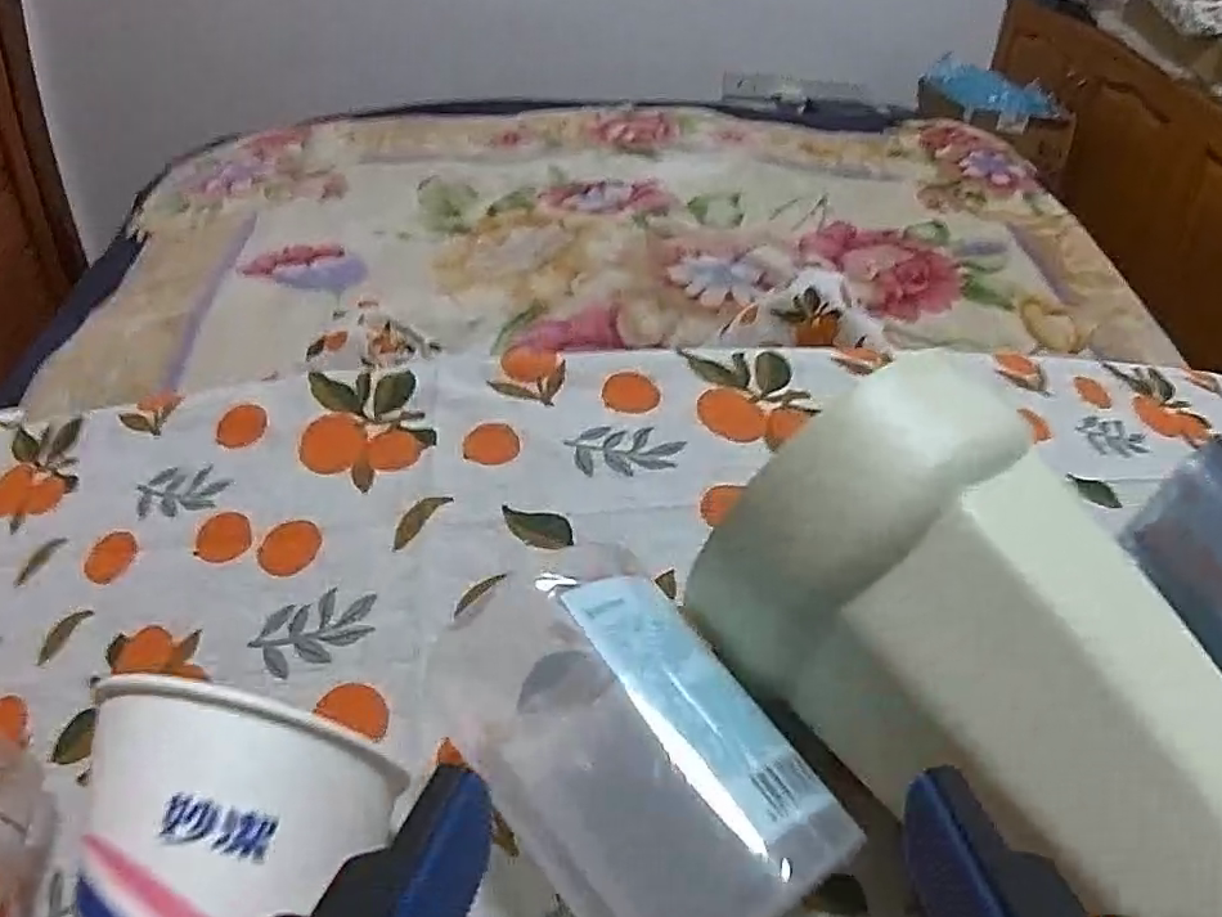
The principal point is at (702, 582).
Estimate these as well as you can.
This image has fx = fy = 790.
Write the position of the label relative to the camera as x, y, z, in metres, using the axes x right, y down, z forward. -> (0.001, 0.024, 0.142)
